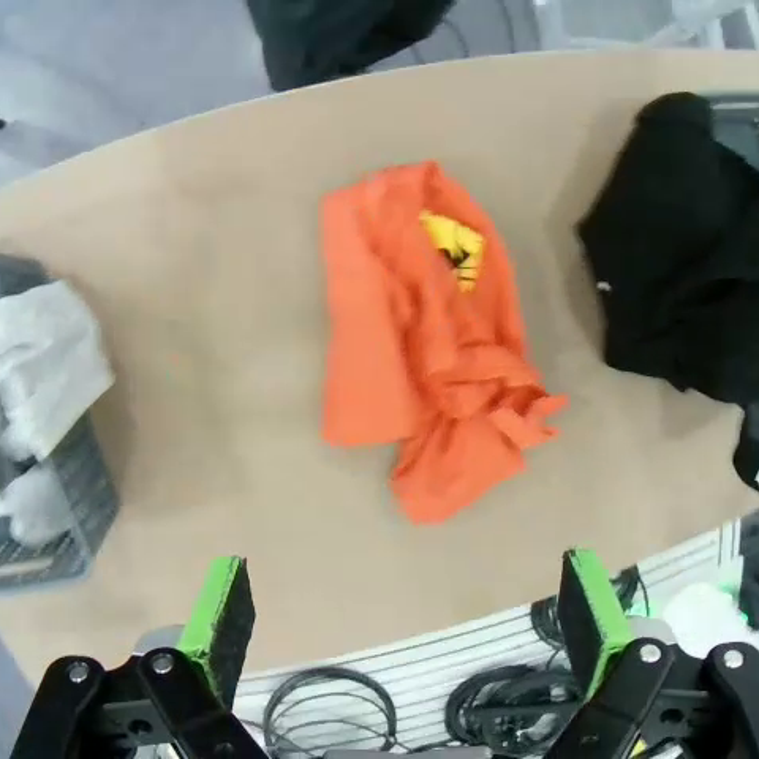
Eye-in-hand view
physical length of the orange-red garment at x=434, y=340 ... 319 mm.
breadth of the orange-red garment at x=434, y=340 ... 192 mm.
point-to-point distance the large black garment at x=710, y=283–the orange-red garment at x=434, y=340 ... 256 mm.
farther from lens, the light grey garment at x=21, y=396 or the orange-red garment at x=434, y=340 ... The orange-red garment.
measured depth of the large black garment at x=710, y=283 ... 450 mm.
